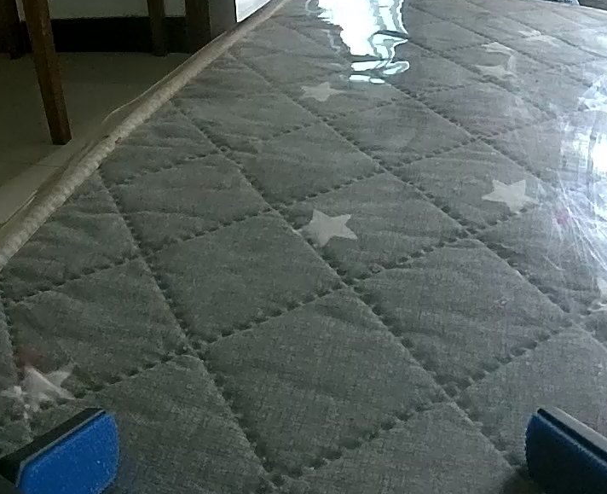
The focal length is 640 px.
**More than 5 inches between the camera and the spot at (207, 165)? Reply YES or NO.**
YES

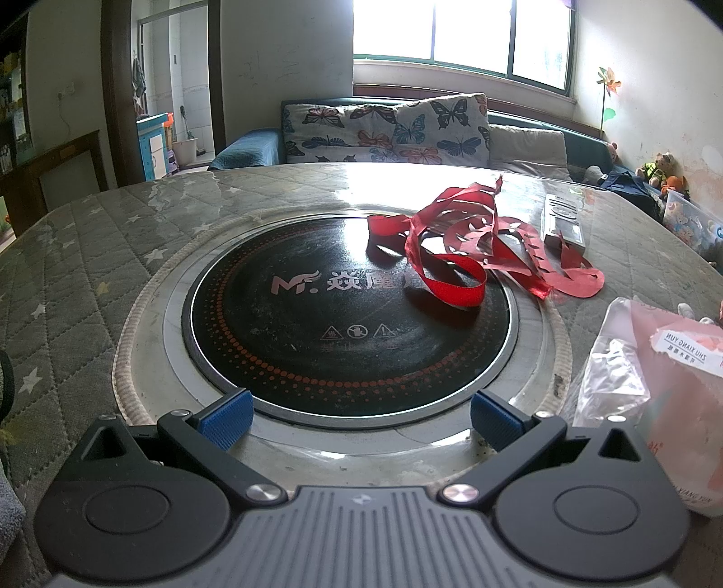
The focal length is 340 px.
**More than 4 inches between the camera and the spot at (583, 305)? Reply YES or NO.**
YES

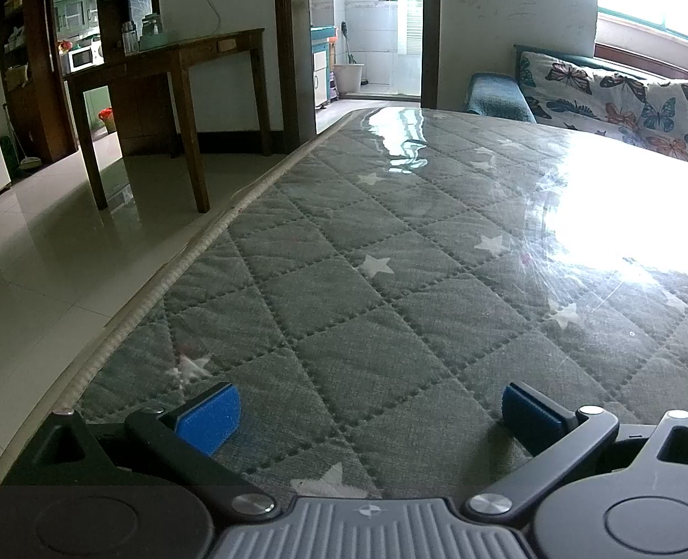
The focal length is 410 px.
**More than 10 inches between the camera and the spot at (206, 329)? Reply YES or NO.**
NO

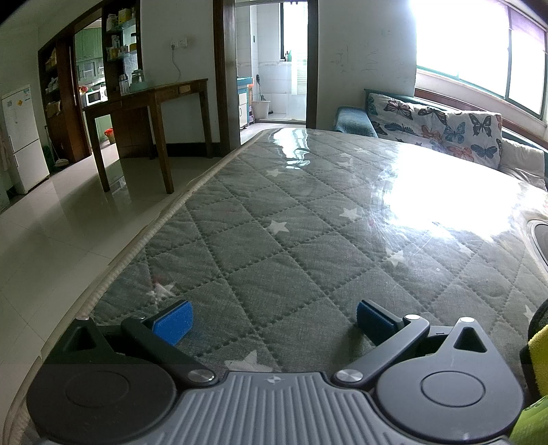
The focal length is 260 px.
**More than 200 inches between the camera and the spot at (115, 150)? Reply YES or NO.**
NO

